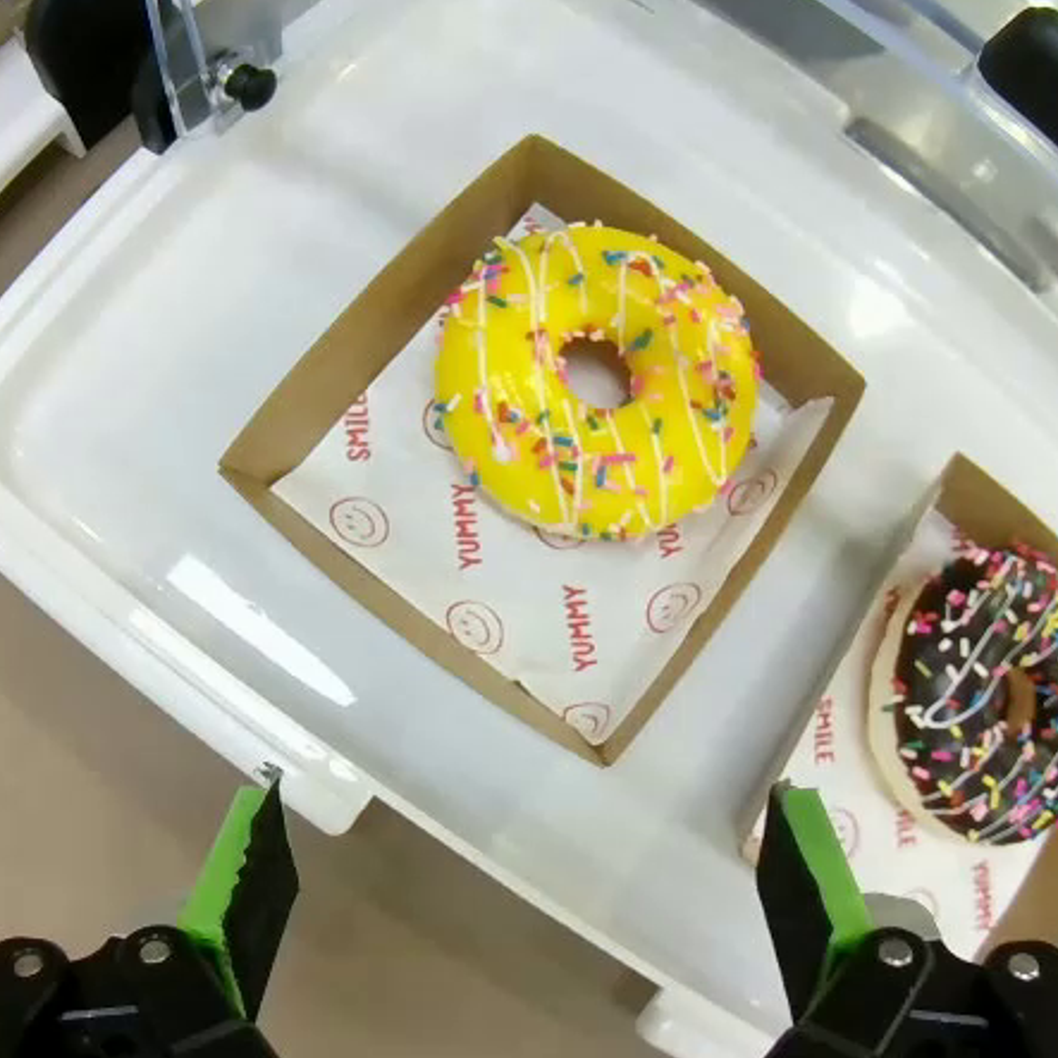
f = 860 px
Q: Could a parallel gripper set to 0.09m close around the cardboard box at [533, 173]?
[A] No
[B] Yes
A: A
